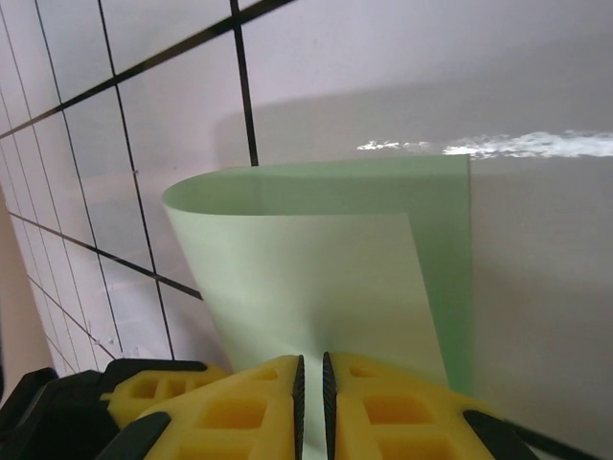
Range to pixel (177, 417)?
2.5 inches
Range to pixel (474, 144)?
2.8 inches
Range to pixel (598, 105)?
2.3 inches
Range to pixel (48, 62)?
9.7 inches
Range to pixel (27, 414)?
5.5 inches
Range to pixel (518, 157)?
2.6 inches
